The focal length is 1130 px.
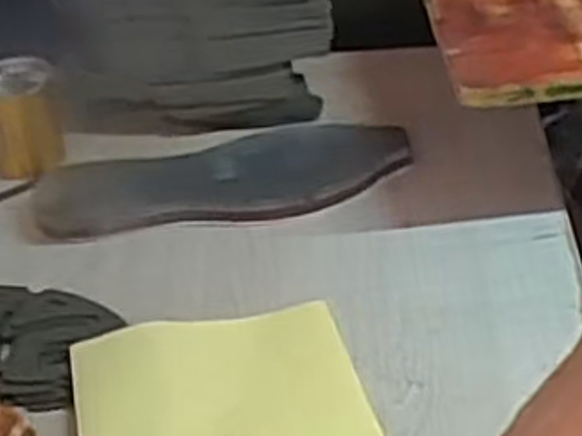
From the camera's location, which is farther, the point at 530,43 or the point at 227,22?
the point at 227,22

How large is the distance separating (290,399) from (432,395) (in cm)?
10.0

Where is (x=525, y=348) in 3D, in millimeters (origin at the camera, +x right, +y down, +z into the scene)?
(171, 96, 832)

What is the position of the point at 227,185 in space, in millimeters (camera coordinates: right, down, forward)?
(-56, -29, 993)

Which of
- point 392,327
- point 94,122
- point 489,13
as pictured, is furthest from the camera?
point 94,122

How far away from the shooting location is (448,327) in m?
0.861

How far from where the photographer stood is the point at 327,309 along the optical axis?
887 millimetres

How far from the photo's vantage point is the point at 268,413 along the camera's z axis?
79.5cm

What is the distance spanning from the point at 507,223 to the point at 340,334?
0.186 meters

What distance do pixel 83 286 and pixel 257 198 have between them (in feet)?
0.555

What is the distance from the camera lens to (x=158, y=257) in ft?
3.083

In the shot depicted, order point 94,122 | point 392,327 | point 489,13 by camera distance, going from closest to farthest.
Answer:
point 392,327, point 489,13, point 94,122

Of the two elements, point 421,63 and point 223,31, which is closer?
point 223,31

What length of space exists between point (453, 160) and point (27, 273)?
1.300 feet

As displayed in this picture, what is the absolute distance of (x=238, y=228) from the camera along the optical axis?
96.4cm

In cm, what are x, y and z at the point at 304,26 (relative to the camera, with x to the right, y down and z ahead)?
(1.3, -18.4, 107.5)

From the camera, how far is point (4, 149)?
111.2 centimetres

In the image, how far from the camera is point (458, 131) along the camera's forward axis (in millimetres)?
1076

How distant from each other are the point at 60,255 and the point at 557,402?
0.663m

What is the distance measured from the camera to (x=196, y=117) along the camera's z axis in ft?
3.634

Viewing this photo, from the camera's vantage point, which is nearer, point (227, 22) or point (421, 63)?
point (227, 22)

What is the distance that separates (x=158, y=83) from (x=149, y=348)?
0.324m

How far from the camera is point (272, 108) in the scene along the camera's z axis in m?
1.124
